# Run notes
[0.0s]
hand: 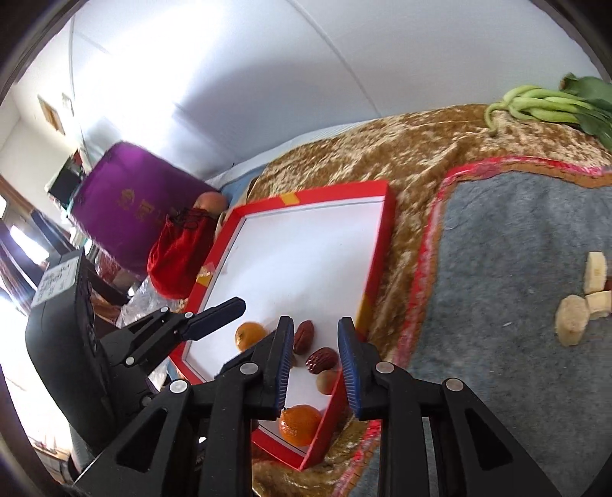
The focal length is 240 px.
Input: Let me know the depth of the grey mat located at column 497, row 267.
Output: 13.4cm
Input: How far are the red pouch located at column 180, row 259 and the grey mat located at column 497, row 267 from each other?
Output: 40.7cm
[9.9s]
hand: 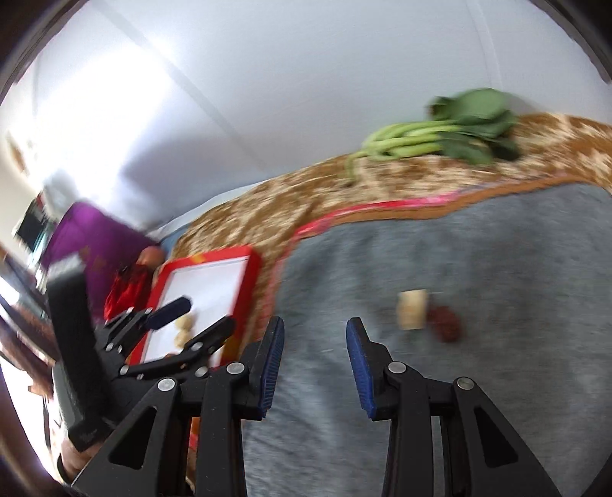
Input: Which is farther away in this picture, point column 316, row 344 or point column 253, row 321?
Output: Point column 253, row 321
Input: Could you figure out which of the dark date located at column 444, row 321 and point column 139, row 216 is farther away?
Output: Point column 139, row 216
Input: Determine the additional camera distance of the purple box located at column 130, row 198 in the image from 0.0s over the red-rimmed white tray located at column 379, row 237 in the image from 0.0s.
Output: 18.1cm
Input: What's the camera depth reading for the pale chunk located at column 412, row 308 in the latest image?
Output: 15.8cm
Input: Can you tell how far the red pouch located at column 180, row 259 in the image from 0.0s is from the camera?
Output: 34.0cm
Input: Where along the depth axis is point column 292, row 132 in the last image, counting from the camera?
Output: 31.3cm
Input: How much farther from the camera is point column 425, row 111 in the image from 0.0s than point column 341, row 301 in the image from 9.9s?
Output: 3.8cm
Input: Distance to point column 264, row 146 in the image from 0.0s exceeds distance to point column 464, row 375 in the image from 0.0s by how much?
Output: 36.0cm
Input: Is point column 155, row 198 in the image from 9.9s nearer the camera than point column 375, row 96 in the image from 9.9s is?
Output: No
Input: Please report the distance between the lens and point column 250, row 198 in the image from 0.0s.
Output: 38.0cm
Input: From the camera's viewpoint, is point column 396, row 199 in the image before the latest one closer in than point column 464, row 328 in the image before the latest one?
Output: No
